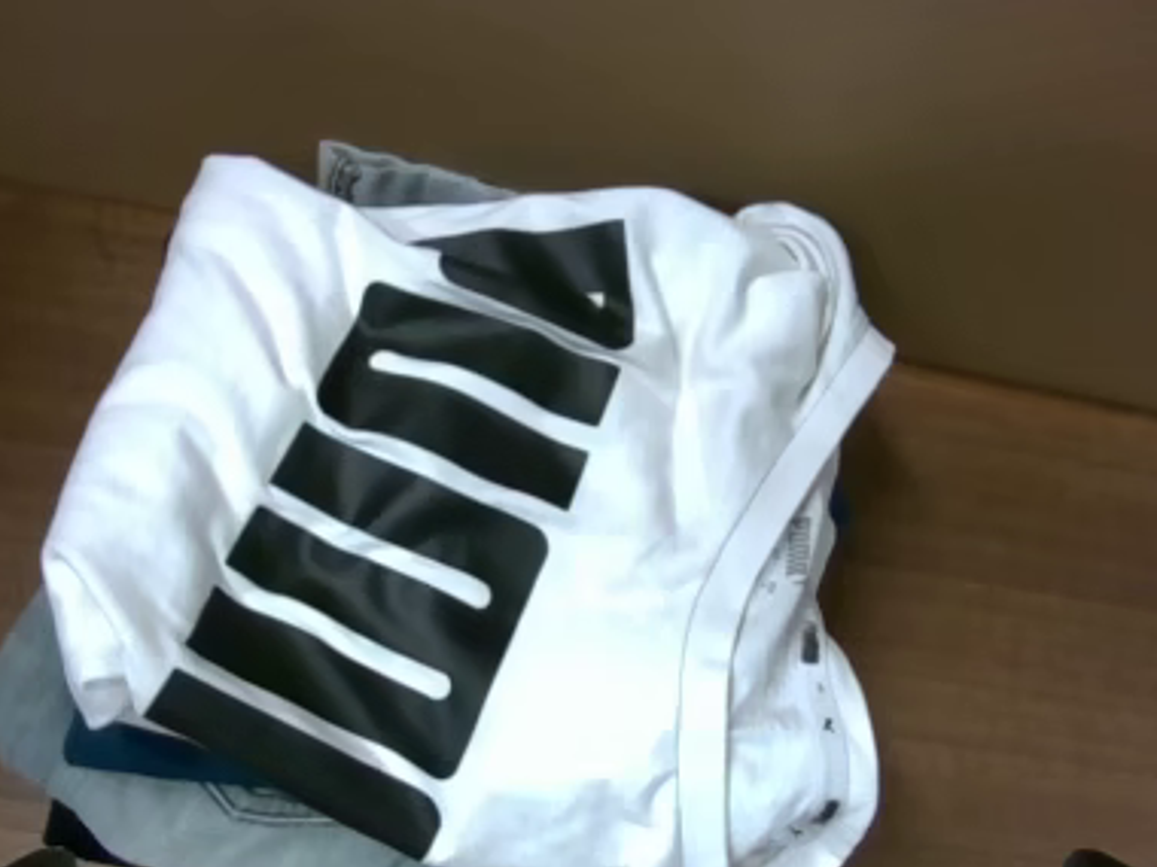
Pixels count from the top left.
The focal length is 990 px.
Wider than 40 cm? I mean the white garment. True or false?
False
